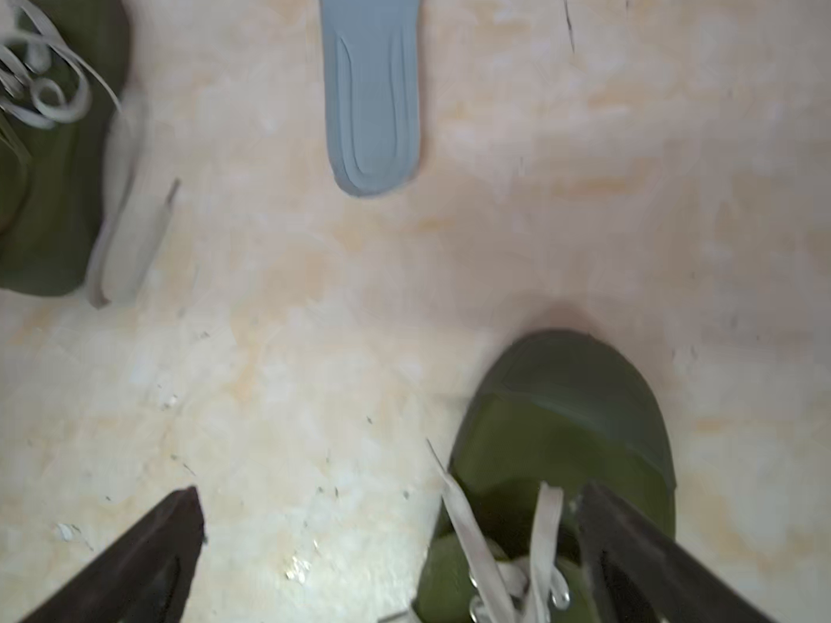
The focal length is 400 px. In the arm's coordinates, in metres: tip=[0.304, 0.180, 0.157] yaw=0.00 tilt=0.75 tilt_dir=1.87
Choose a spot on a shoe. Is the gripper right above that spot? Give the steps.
Shoe: at (563, 424)
Going straight down, the gripper lands at: (451, 453)
Offset right in the picture: about 0.056 m
Offset up in the picture: about 0.017 m
Picture right, in the arm's axes = (cos(yaw), sin(yaw)) = (cos(0.00), sin(0.00)) = (1.000, 0.000)
Picture up, in the arm's axes = (-sin(yaw), cos(yaw)) = (0.000, 1.000)
Move = offset right * picture right + offset up * picture up = 0.056 * (1.000, 0.000) + 0.017 * (0.000, 1.000) = (0.056, 0.017) m
Target = tip + move = (0.304, 0.180) + (0.056, 0.017) = (0.360, 0.197) m
Distance to move = sqrt(0.056^2 + 0.017^2) = 0.059 m
Lined up (within 0.02 m)? 0.059 >= 0.02, so no
